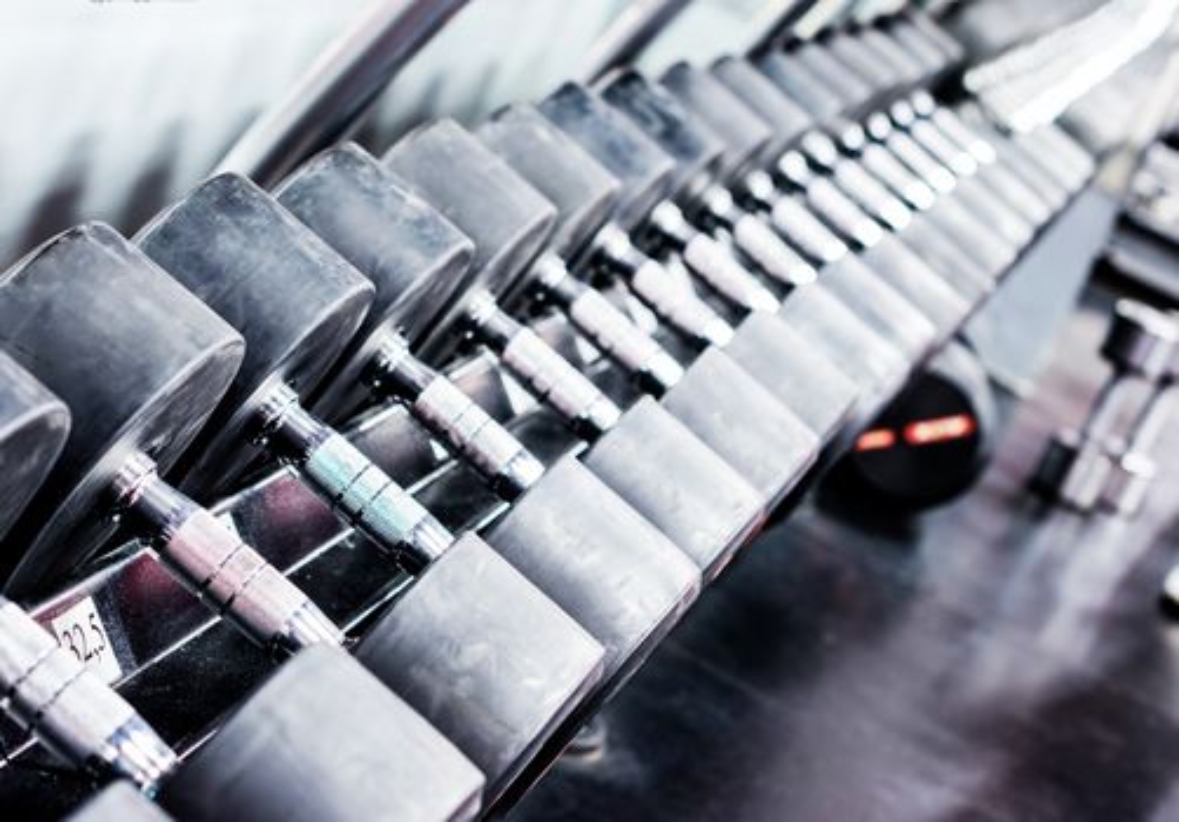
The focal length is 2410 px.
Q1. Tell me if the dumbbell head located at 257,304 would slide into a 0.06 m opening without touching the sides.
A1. No.

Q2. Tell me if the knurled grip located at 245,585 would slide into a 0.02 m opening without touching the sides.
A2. No.

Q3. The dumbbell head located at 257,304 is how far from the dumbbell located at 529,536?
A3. 0.19 m or so.

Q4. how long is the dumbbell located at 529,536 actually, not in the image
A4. It measures roughly 0.35 m.

